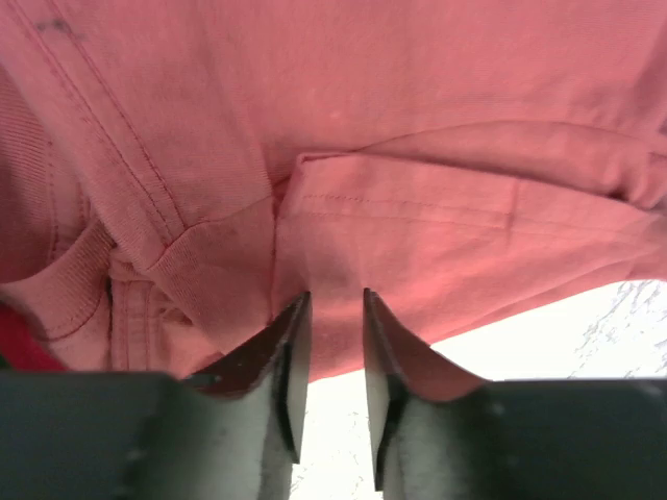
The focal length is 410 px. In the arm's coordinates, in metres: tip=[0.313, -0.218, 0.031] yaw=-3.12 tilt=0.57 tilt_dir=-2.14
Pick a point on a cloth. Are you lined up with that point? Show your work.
Cloth: at (214, 160)
Where the gripper would land: (329, 294)
Error right in the image ≈ -0.036 m
Error up in the image ≈ 0.054 m
Image right, in the arm's axes = (cos(yaw), sin(yaw)) = (cos(-3.12), sin(-3.12)) = (-1.000, -0.022)
Image up, in the arm's axes = (-sin(yaw), cos(yaw)) = (0.022, -1.000)
Move = error right × image right + error up × image up = -0.036 × (-1.000, -0.022) + 0.054 × (0.022, -1.000) = (0.037, -0.053) m
Target = tip + move = (0.313, -0.218) + (0.037, -0.053) = (0.350, -0.271) m
Distance to move = √(0.037² + (-0.053)²) = 0.065 m
Lined up (within 0.02 m)? 0.065 ≥ 0.02, so no
